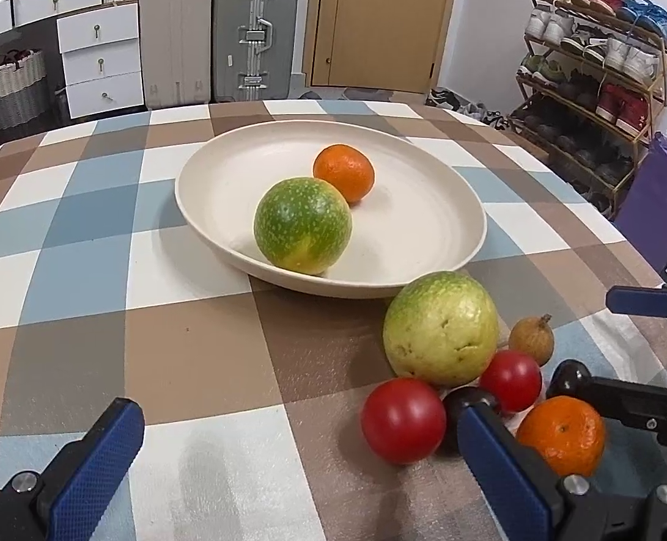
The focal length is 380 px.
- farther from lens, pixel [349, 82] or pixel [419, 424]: pixel [349, 82]
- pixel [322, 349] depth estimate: 17 cm
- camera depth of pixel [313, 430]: 14 cm
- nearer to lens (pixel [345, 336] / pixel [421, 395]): pixel [421, 395]
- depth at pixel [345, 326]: 18 cm
